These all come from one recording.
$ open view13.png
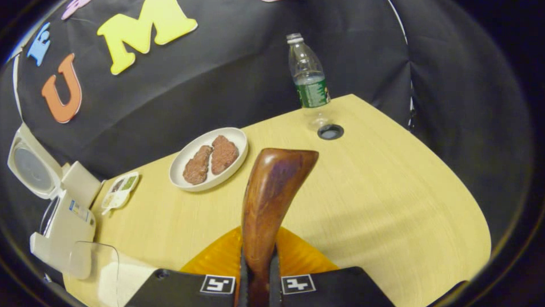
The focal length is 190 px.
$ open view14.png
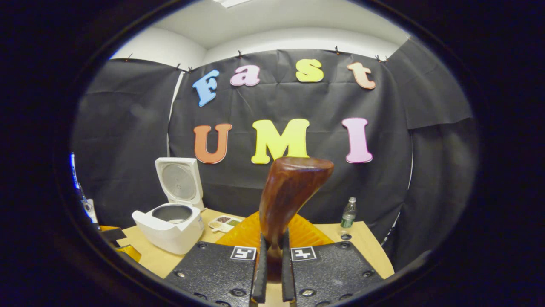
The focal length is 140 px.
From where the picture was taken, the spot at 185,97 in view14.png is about 34.0 inches away.
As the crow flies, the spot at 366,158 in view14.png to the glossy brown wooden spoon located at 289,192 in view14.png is 32.7 inches.
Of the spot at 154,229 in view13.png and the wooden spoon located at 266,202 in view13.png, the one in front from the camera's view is the wooden spoon located at 266,202 in view13.png.
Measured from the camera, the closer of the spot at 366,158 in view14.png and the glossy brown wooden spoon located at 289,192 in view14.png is the glossy brown wooden spoon located at 289,192 in view14.png.
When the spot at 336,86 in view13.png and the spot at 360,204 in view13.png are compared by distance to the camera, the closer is the spot at 360,204 in view13.png.
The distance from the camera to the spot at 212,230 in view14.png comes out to 21.4 inches.
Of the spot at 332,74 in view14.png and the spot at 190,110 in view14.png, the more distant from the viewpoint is the spot at 190,110 in view14.png.
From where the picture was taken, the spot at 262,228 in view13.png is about 3.4 inches away.
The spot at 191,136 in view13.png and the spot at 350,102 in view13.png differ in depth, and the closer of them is the spot at 350,102 in view13.png.
